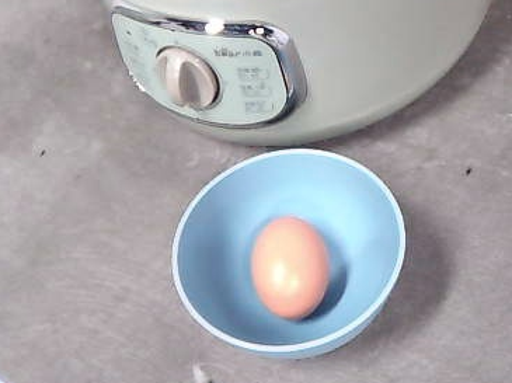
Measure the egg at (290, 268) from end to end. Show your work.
Real size ≈ 5.8 cm
Endpoints: (290, 216), (290, 319)
Apparent size = 319 - 216 = 103 px
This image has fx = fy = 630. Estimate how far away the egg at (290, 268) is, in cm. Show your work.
Depth = focal length × real size / apparent size = 630 × 5.8 / 103 = 35.5 cm
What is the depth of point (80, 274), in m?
0.42
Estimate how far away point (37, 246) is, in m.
0.44
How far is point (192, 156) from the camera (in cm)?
44.4
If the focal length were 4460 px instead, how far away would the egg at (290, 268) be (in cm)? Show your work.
Depth = focal length × real size / apparent size = 4460 × 5.8 / 103 = 251.1 cm
